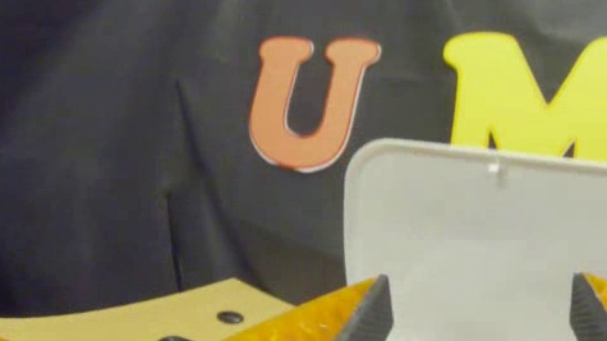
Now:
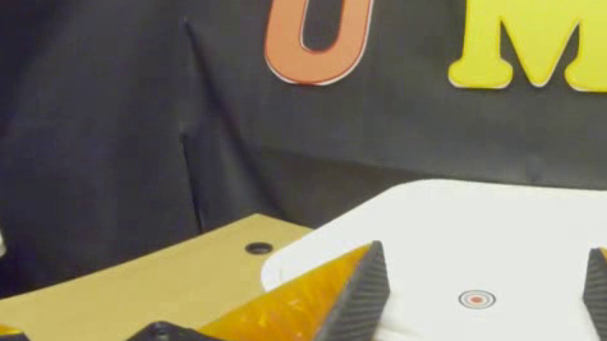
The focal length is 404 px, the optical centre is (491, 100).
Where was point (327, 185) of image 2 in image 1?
[304, 267]
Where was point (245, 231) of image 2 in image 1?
[222, 296]
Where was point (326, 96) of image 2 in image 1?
[307, 183]
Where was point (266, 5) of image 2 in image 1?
[253, 77]
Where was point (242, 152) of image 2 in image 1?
[223, 221]
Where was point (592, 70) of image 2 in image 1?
hidden
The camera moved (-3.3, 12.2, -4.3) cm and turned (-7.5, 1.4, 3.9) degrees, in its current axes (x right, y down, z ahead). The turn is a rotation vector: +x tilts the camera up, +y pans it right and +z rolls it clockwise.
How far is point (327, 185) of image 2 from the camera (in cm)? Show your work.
Match in image 1: (304, 267)
Lens distortion: too large to triangulate
Estimated depth: about 75.8 cm
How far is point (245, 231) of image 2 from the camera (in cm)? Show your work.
Match in image 1: (222, 296)
Lens distortion: too large to triangulate
Estimated depth: about 68.0 cm
